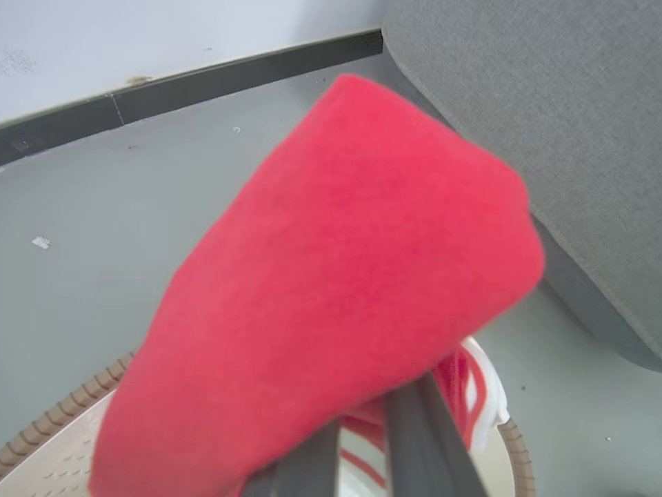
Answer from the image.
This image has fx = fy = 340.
Relative to the camera, the surface at (207, 211) sits at a depth of 15.2 in.
Of the surface at (577, 286) and the seat at (614, 137), the more remote from the camera is the surface at (577, 286).
From the viewpoint of this photo, the surface at (140, 273) is 13.5 in away.
Looking through the camera, the surface at (109, 132) is about 15.7 in away.
The image puts the surface at (527, 130) at a depth of 11.5 in.
Looking through the camera, the surface at (558, 478) is about 13.6 in away.
The estimated depth of the surface at (79, 83) from the camera is 14.4 in.
